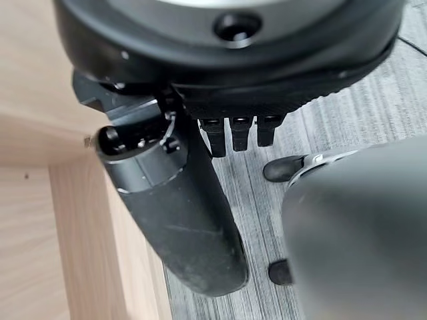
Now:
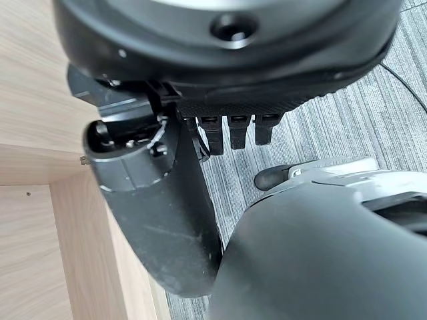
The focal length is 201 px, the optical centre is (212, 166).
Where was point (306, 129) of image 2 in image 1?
[320, 120]
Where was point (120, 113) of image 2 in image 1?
moved
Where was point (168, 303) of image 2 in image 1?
[168, 293]
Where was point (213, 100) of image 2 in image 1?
on the gripper
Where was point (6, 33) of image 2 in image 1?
out of view
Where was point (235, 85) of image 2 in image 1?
on the gripper
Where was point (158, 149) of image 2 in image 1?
moved
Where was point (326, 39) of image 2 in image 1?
on the gripper
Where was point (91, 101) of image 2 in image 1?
on the gripper
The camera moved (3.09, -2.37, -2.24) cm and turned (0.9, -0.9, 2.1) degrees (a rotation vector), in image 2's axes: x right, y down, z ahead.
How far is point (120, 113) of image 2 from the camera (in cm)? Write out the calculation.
Same point in image 1: it moved, so can't triangulate
Depth ≈ 5.9 cm
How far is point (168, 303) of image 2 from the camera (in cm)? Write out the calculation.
Same point in image 1: (168, 293)
Lens distortion: small
With the camera's turn undone = (168, 293) rotated by (-0.9, 0.9, -2.1) degrees = (176, 299)
Disparity in x = 176 - 168 = 8 px, too small to triangulate
Depth ≈ 64.6 cm
